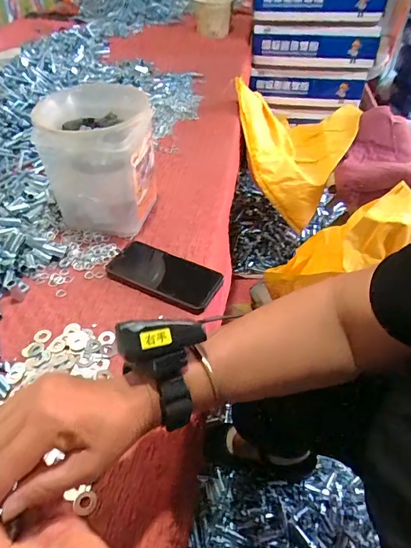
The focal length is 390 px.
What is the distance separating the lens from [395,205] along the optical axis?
82.0 centimetres

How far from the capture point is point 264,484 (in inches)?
28.93

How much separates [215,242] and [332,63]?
98.4 centimetres

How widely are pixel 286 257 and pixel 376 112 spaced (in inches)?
19.27

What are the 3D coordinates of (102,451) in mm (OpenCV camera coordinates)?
(-72, 125, 273)

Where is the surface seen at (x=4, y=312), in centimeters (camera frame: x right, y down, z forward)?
(-28.0, 5.3, 54.1)

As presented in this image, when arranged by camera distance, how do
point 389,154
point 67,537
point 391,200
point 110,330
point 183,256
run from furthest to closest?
1. point 389,154
2. point 391,200
3. point 183,256
4. point 110,330
5. point 67,537

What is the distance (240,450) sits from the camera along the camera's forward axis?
71.7 cm

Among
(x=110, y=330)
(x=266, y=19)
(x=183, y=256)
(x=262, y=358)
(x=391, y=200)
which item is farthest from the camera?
(x=266, y=19)

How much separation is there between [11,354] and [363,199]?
821 mm

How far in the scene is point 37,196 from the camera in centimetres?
68.7

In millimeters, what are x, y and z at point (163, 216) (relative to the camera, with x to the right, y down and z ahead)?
(-73, -102, 685)

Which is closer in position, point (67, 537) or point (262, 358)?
point (67, 537)

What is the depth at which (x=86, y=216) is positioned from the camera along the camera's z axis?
0.64 meters

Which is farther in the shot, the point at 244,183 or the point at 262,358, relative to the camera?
the point at 244,183

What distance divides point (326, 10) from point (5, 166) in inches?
43.67

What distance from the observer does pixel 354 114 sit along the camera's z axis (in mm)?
1262

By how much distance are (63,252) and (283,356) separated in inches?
15.83

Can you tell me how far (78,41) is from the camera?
4.339ft

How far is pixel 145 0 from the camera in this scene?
1525 millimetres

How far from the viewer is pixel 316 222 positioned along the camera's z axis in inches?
48.87

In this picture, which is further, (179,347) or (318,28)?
(318,28)

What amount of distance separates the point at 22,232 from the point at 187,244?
27.3 centimetres
